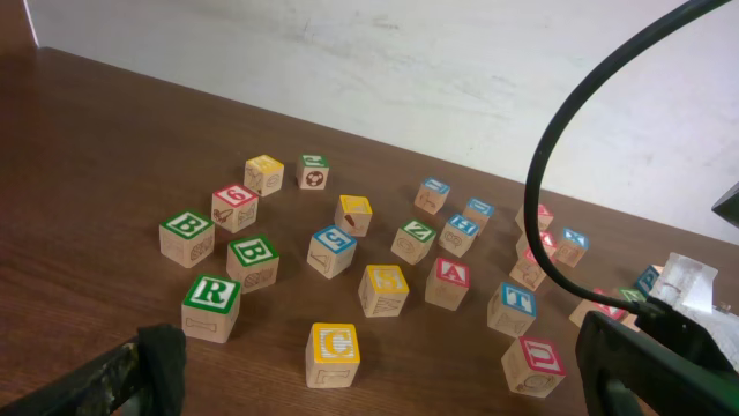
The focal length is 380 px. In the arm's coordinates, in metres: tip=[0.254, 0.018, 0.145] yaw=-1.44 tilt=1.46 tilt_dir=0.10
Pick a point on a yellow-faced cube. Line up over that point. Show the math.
Yellow-faced cube: at (331, 348)
Spot straight below the gripper: below the image
Gap right in the image ≈ 0.010 m
Gap up in the image ≈ 0.091 m
Image right, in the arm's axes = (cos(yaw), sin(yaw)) = (cos(-1.44), sin(-1.44)) = (0.130, -0.991)
Image up, in the arm's axes = (-sin(yaw), cos(yaw)) = (0.991, 0.130)
Move = gap right · image right + gap up · image up = 0.010 · (0.130, -0.991) + 0.091 · (0.991, 0.130) = (0.091, 0.002) m
Target = tip + move = (0.254, 0.018) + (0.091, 0.002) = (0.345, 0.020) m
Distance to move = √(0.091² + 0.002²) = 0.091 m
Already lined up (within 0.02 m)? 0.091 ≥ 0.02, so no
